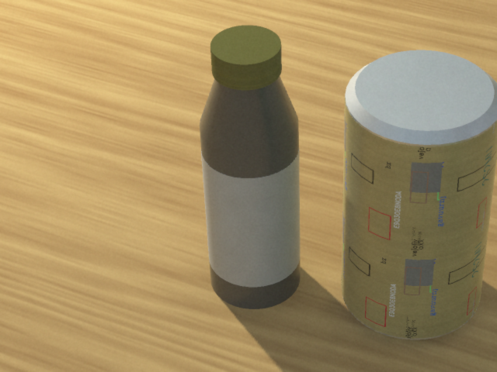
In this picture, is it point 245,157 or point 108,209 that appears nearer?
point 245,157

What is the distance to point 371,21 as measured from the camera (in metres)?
0.798

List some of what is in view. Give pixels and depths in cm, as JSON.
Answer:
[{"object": "can", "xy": [417, 191], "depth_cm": 52.7}]

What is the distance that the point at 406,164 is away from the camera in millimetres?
519

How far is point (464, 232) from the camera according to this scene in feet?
1.800

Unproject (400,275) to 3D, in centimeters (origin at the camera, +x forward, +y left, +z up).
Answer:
(56.0, -6.7, -3.9)

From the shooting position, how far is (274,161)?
55.4 cm

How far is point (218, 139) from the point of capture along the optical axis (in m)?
0.550

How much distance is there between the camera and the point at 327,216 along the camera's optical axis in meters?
0.658

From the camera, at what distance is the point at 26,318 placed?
60.9cm

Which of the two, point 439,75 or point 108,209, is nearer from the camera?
point 439,75

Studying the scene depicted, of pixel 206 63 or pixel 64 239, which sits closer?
pixel 64 239

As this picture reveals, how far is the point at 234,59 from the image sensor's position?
20.83 inches

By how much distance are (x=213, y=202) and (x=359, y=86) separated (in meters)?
0.089

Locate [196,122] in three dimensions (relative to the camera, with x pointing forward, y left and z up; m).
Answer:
(0.723, 0.029, 0.036)

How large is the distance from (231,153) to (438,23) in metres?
0.288

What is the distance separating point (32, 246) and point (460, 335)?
21.9 centimetres
